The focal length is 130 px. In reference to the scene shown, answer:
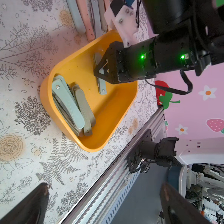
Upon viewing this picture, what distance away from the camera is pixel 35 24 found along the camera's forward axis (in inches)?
8.59

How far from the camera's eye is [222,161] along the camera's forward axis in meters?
0.324

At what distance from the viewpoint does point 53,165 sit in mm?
241

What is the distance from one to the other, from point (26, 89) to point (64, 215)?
10.00 inches

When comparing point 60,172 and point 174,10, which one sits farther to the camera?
point 60,172

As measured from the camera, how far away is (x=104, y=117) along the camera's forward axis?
31.7cm

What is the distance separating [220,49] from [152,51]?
80 mm

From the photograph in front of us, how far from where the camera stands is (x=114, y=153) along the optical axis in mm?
391

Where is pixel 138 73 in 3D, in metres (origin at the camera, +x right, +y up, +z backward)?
(0.047, 0.064, -0.227)

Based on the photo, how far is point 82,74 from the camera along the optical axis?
0.293 metres

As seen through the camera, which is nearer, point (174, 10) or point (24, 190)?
point (174, 10)

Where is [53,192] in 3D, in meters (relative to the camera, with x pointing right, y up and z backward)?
(-0.117, -0.150, -0.242)

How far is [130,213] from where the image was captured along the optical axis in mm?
454

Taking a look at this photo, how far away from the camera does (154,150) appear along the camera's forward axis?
0.459m

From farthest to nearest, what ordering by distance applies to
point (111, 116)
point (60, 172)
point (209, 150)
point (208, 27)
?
point (209, 150) > point (111, 116) > point (60, 172) > point (208, 27)

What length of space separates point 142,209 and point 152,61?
1.863 ft

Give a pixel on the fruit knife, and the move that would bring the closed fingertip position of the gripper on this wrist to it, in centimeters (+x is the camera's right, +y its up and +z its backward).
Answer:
(101,86), offset (-2.5, 11.5, -23.4)

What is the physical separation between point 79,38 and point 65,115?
175 mm

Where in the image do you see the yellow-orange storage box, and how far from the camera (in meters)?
[110, 112], 0.322 meters
